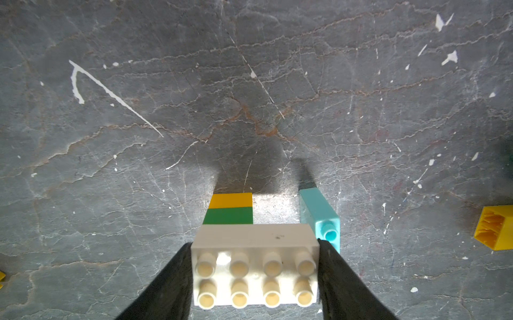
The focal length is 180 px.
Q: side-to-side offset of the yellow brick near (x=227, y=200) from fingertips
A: 22 mm left
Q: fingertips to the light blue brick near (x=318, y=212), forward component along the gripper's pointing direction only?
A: 25 mm
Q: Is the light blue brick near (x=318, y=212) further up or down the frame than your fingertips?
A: up
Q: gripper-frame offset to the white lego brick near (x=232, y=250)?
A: 11 mm left, then 11 mm up, then 6 mm back
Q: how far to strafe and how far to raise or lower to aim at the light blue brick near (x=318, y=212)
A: 40 mm right, then 3 mm up
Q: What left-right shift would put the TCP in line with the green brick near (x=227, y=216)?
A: 19 mm left
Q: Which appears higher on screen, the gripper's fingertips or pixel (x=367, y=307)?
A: the gripper's fingertips
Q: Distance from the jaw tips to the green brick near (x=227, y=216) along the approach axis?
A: 26 mm
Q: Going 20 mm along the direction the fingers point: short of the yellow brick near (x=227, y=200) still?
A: yes
